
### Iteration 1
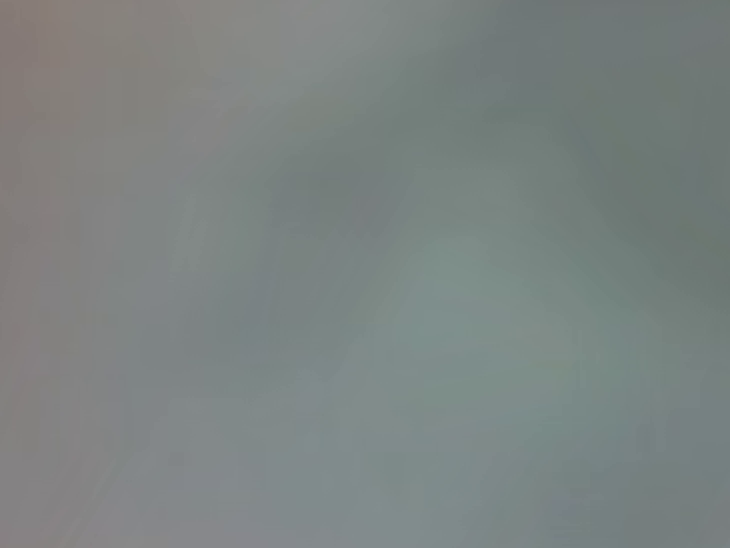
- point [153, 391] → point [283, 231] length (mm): 37
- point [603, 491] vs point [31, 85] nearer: point [603, 491]
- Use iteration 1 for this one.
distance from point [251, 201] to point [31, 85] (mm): 51
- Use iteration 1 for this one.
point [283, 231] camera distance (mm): 226

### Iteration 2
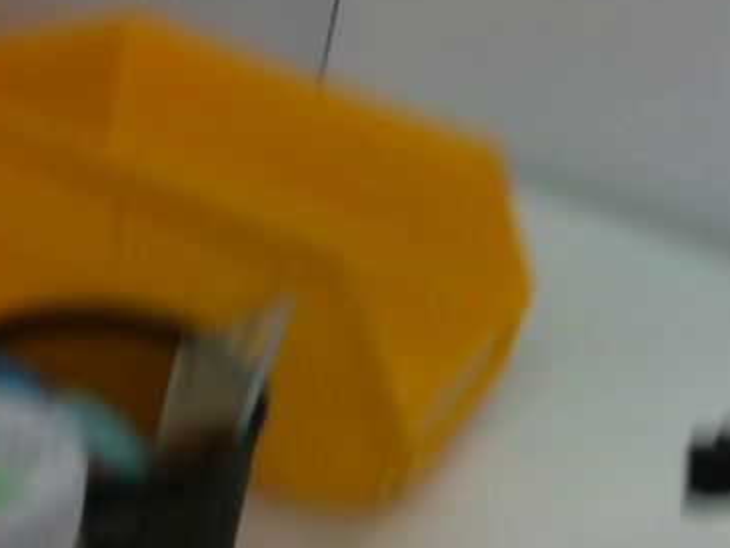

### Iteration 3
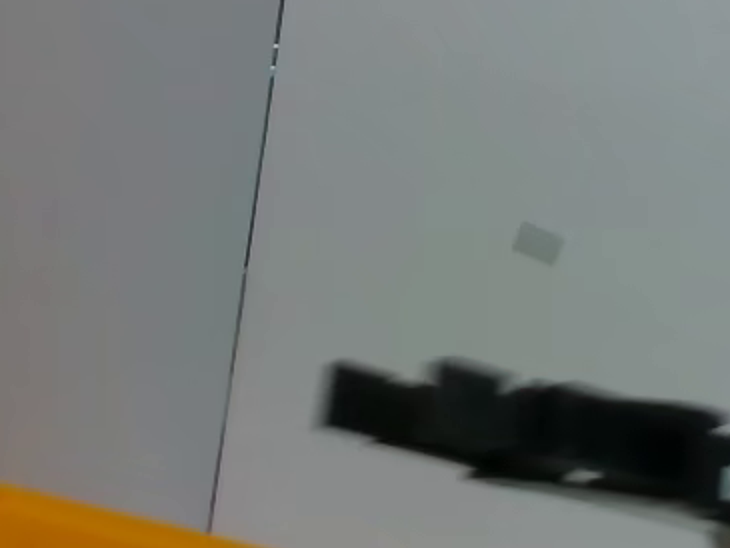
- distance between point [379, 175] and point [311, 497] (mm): 226
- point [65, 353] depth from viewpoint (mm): 650
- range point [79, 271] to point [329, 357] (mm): 225
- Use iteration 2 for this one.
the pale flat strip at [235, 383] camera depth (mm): 301
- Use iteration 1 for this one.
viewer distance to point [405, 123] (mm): 231
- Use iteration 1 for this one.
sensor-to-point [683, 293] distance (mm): 214
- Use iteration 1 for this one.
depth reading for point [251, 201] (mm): 229
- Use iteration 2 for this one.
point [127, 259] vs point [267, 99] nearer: point [127, 259]
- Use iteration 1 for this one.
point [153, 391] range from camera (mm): 219
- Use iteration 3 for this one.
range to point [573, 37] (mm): 768
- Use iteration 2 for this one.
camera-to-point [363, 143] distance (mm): 519
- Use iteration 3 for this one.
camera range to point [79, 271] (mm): 650
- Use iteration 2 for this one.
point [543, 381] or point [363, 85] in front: point [543, 381]
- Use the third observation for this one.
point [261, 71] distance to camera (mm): 815
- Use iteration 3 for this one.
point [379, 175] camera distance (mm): 810
